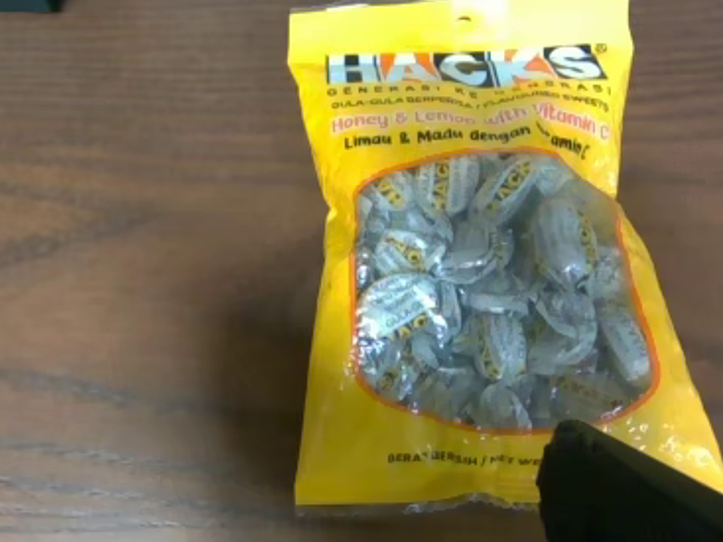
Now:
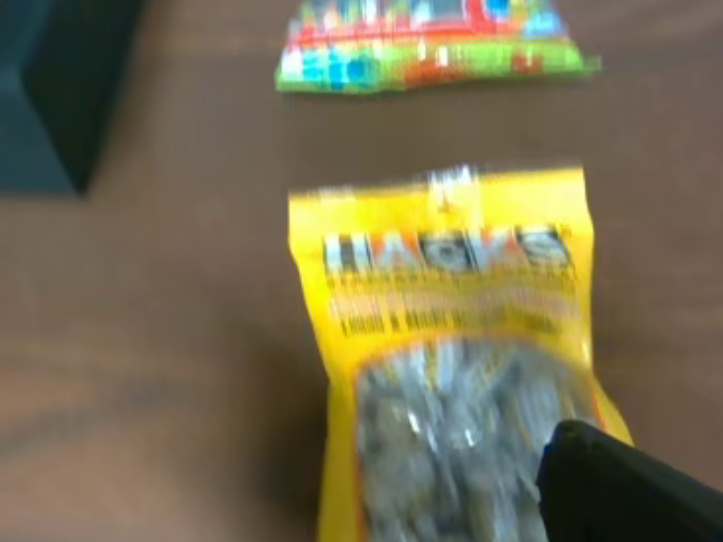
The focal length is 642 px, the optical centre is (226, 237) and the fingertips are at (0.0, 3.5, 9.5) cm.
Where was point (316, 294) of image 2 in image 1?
[316, 110]
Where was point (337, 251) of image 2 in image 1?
[342, 64]
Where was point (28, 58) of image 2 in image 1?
out of view
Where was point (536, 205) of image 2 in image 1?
[570, 16]
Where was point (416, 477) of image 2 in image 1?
[418, 303]
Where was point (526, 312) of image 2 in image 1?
[552, 131]
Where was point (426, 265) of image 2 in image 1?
[441, 79]
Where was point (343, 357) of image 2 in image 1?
[344, 179]
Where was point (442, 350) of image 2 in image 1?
[455, 170]
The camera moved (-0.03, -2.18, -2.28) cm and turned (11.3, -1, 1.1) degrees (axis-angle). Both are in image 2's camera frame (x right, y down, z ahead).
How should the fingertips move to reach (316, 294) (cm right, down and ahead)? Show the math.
In image 1: (316, 110)
Lens distortion: small
With the camera's turn undone = (316, 110) rotated by (-11.3, 1, -1.1) degrees = (324, 236)
Parallax in y = 236 − 294 = -58 px
Pixels from centre = 236 − 237 = -1 px
Depth = (focal length × move down − pixels from centre × move ahead) / parallax = (642 × (-2.18) − (-1) × (-2.28)) / (-58) = (-1399.56 − 2.28) / (-58) = -1401.84 / (-58) = 24.2 cm
Right of the camera = (x − centre x) × depth / focal length = (316 − 226) × 24.2 / 642 = 3.4 cm
Down from the camera = (y − centre y) × depth / focal length = (294 − 237) × 24.2 / 642 = 2.1 cm
Offset = (right, down, depth) − fingertips = (3.4, 2.1, 24.2) − (0.0, 3.5, 9.5) = (3.4, -1.4, 14.7) cm
Would closing now pinch that exact spot? no
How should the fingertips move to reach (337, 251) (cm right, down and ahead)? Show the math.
In image 1: (342, 64)
Lens distortion: small
With the camera's turn undone = (342, 64) rotated by (-11.3, 1, -1.1) degrees = (348, 192)
Parallax in y = 192 − 251 = -59 px
Pixels from centre = 192 − 237 = -45 px
Depth = (focal length × move down − pixels from centre × move ahead) / parallax = (642 × (-2.18) − (-45) × (-2.28)) / (-59) = (-1399.56 − 102.6) / (-59) = -1502.16 / (-59) = 25.5 cm
Right of the camera = (x − centre x) × depth / focal length = (337 − 226) × 25.5 / 642 = 4.4 cm
Down from the camera = (y − centre y) × depth / focal length = (251 − 237) × 25.5 / 642 = 0.6 cm
Offset = (right, down, depth) − fingertips = (4.4, 0.6, 25.5) − (0.0, 3.5, 9.5) = (4.4, -2.9, 16.0) cm
Would closing now pinch that exact spot? no
